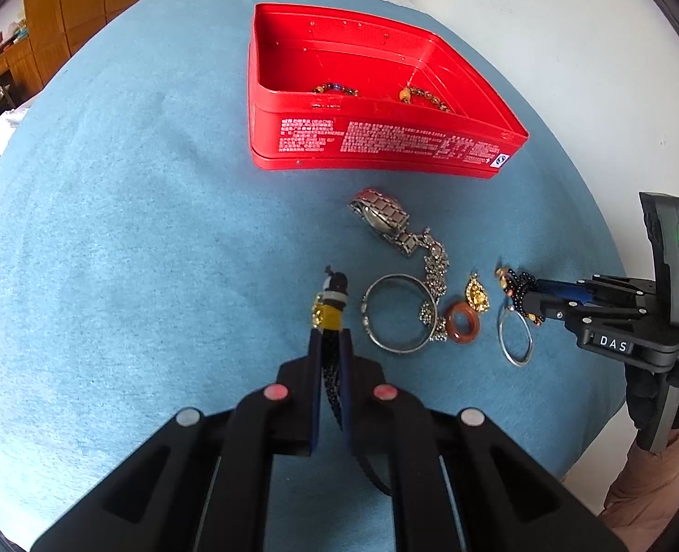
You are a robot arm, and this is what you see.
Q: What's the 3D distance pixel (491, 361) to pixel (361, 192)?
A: It's about 15.2 centimeters.
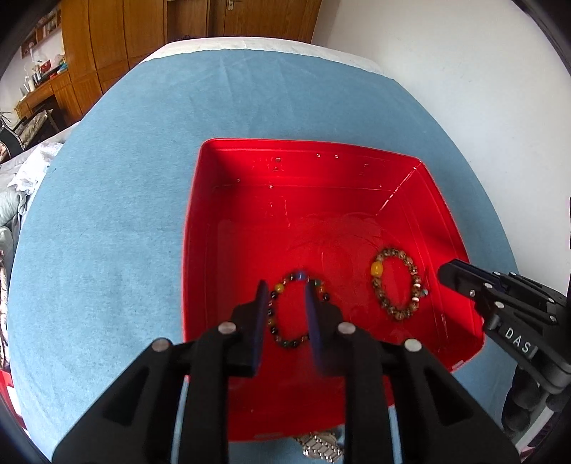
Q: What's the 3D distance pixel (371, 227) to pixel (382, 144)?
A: It's about 19.2 centimeters.
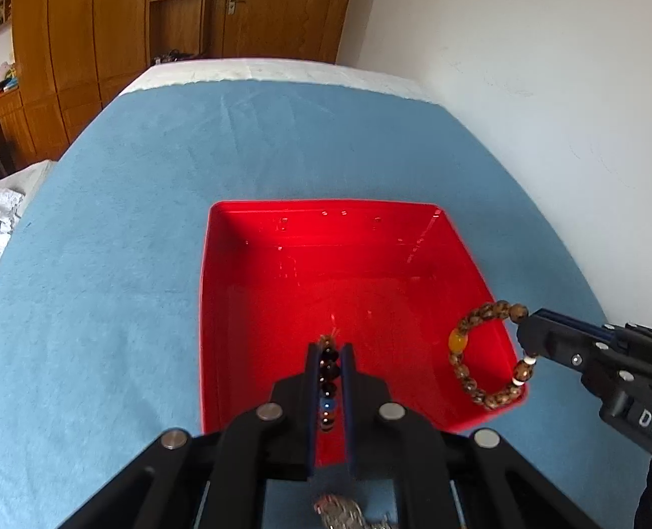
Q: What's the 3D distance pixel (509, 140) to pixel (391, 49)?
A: It's about 96.5 centimeters.
